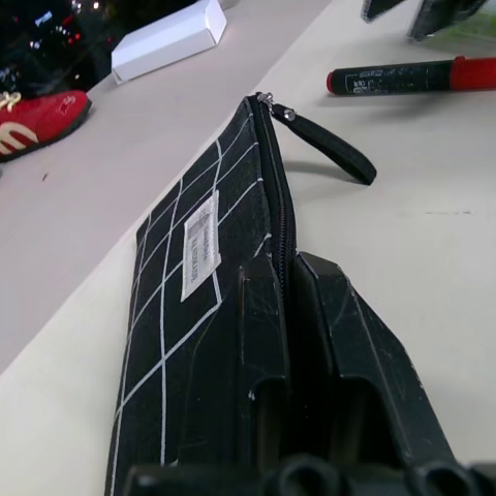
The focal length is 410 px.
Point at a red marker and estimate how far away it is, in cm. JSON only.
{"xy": [461, 74], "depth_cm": 24.3}
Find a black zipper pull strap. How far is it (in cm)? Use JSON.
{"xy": [339, 150], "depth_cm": 22.0}
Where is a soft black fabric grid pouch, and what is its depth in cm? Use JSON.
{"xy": [238, 176], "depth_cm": 17.7}
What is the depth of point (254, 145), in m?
0.182
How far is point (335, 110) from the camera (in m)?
0.302
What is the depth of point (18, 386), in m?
0.242
